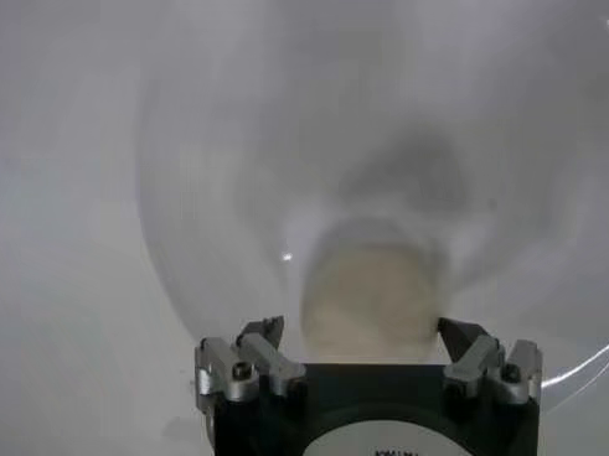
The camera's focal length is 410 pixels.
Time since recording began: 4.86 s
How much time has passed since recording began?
4.86 seconds
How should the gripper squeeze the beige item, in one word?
Gently
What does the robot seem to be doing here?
Picking up a pale object
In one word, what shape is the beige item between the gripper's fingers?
Round
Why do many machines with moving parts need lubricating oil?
Oil reduces friction and wear between the parts that rub together.
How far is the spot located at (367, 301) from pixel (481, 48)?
6.6 in
